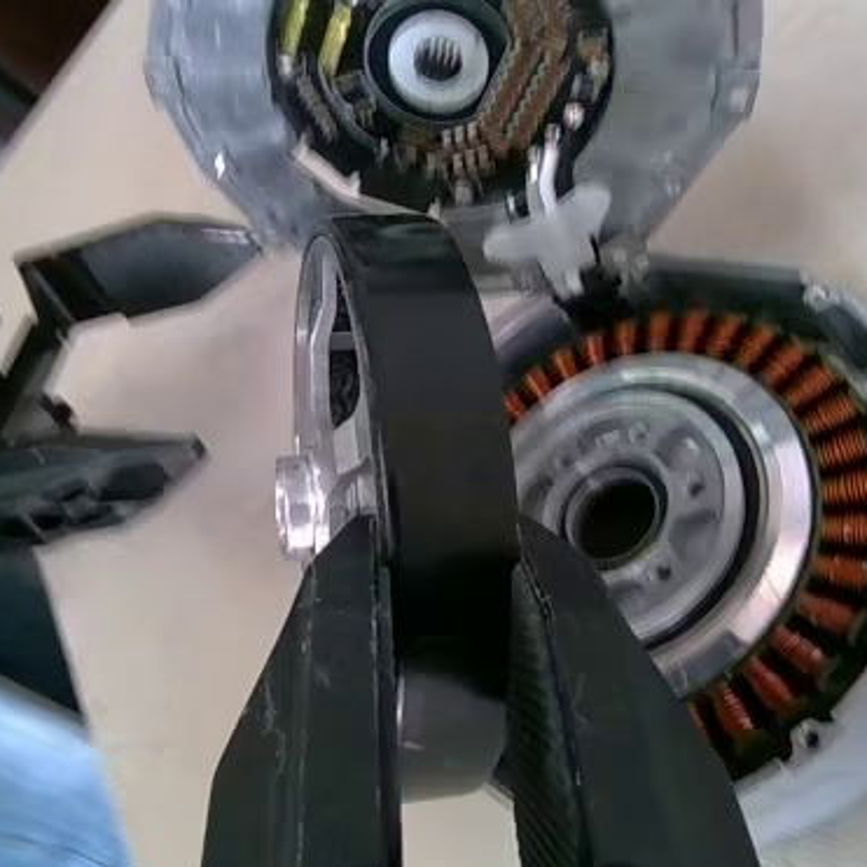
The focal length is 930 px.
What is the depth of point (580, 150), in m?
0.139
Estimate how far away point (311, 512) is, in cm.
12.2
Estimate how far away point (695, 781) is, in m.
0.063
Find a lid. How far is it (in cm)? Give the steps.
Location: (503, 43)
Opposite edges: (148, 70), (758, 70)
Apparent span = 758 - 148 = 610 px
True span ≈ 8.6 cm
Distance = focal length * true span / apparent span = 930 * 8.6 / 610 = 13.1 cm
